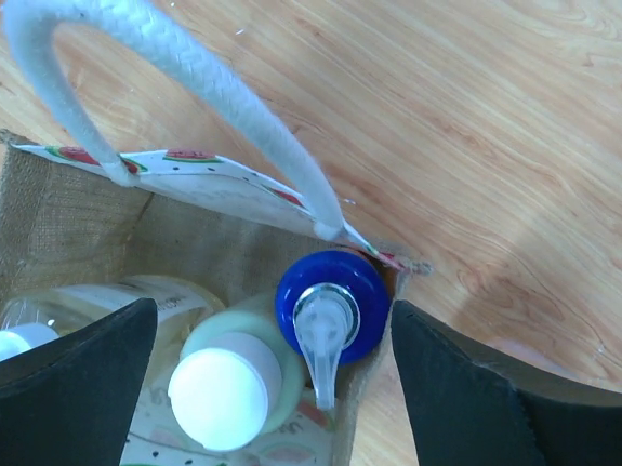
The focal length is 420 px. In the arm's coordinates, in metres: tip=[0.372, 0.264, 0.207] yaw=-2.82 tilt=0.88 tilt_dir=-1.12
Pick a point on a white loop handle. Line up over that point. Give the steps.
White loop handle: at (133, 22)
Spot straight below the gripper: (292, 298)
Gap right in the image ≈ -0.014 m
Gap up in the image ≈ 0.065 m
Image right, in the arm's axes = (cos(yaw), sin(yaw)) = (cos(-2.82), sin(-2.82)) = (-0.949, -0.316)
Image up, in the arm's axes = (-sin(yaw), cos(yaw)) = (0.316, -0.949)
Move = gap right × image right + gap up × image up = -0.014 × (-0.949, -0.316) + 0.065 × (0.316, -0.949) = (0.034, -0.057) m
Target = tip + move = (0.372, 0.264) + (0.034, -0.057) = (0.406, 0.207) m
Length of the move = √(0.034² + (-0.057)²) = 0.066 m
Lined up before moving (within 0.02 m)? 0.066 ≥ 0.02, so no
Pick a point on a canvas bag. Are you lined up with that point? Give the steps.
Canvas bag: at (68, 226)
Spot straight below the gripper: (292, 298)
Gap right in the image ≈ -0.145 m
Gap up in the image ≈ 0.038 m
Image right, in the arm's axes = (cos(yaw), sin(yaw)) = (cos(-2.82), sin(-2.82)) = (-0.949, -0.316)
Image up, in the arm's axes = (-sin(yaw), cos(yaw)) = (0.316, -0.949)
Move = gap right × image right + gap up × image up = -0.145 × (-0.949, -0.316) + 0.038 × (0.316, -0.949) = (0.150, 0.010) m
Target = tip + move = (0.372, 0.264) + (0.150, 0.010) = (0.522, 0.274) m
Length of the move = √(0.150² + 0.010²) = 0.150 m
Lined up (within 0.02 m)? 0.150 ≥ 0.02, so no
